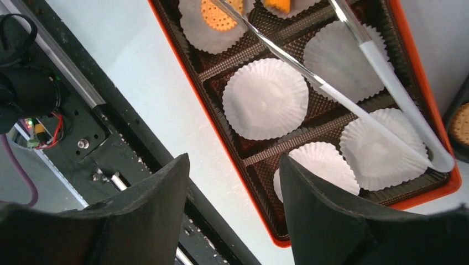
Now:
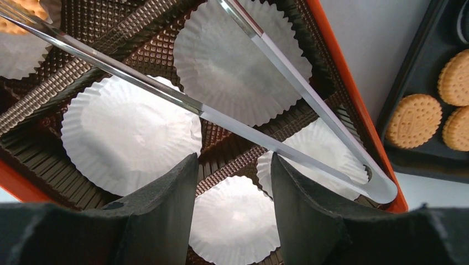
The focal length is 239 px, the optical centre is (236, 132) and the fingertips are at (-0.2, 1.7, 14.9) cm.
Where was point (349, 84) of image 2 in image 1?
[422, 81]
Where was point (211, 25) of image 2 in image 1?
[328, 38]
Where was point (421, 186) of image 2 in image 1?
out of view
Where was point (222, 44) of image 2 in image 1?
[331, 51]
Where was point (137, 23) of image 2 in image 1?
[289, 31]
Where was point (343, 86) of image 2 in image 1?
[416, 82]
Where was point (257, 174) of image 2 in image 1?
[339, 143]
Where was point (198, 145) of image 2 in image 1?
[303, 114]
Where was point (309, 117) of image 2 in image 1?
[382, 103]
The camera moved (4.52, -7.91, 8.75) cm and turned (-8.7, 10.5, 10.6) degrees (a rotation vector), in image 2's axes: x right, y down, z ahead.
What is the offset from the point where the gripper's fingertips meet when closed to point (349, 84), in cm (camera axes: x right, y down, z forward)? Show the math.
Match in image 1: (422, 81)
Lens distortion: small
Without the rotation = (422, 81) rotated by (8.7, -10.5, -10.6) degrees = (353, 22)
Disparity in y = 22 − 84 = -62 px
Pixels from centre = 22 − 132 = -110 px
Depth = (focal length × move down − pixels from centre × move ahead) ÷ disparity = (239 × (-7.91) − (-110) × 8.75) ÷ (-62) = (-1890.49 − (-962.5)) ÷ (-62) = -927.99 ÷ (-62) = 15.0 cm
Right of the camera = (x − centre x) × depth ÷ focal length = (349 − 236) × 15.0 ÷ 239 = 7.1 cm
Down from the camera = (y − centre y) × depth ÷ focal length = (84 − 132) × 15.0 ÷ 239 = -3.0 cm
Offset = (right, down, depth) − fingertips = (7.1, -3.0, 15.0) − (-0.2, 1.7, 14.9) = (7.3, -4.7, 0.1) cm
Would the fingertips close on that exact spot? no
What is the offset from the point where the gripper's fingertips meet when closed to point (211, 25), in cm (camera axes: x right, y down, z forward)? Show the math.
Match in image 1: (328, 38)
Lens distortion: small
Without the rotation = (328, 38) rotated by (8.7, -10.5, -10.6) degrees = (263, -13)
Disparity in x = 263 − 211 = 52 px
Pixels from centre = 263 − 236 = 27 px
Depth = (focal length × move right − pixels from centre × move ahead) ÷ disparity = (239 × 4.52 − 27 × 8.75) ÷ 52 = (1080.28 − 236.25) ÷ 52 = 844.03 ÷ 52 = 16.2 cm
Right of the camera = (x − centre x) × depth ÷ focal length = (211 − 236) × 16.2 ÷ 239 = -1.7 cm
Down from the camera = (y − centre y) × depth ÷ focal length = (25 − 132) × 16.2 ÷ 239 = -7.3 cm
Offset = (right, down, depth) − fingertips = (-1.7, -7.3, 16.2) − (-0.2, 1.7, 14.9) = (-1.5, -9.0, 1.3) cm
Would the fingertips close on that exact spot? no
